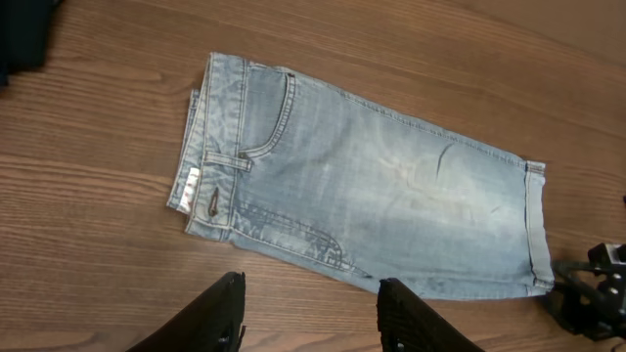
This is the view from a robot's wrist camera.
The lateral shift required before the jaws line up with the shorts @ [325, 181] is 1.3 cm right.
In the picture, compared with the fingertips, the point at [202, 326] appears lower.
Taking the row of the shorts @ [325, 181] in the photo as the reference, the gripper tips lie below it.
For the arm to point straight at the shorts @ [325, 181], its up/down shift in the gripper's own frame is 10.0 cm down.
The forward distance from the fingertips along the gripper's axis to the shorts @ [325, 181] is 26.9 cm.
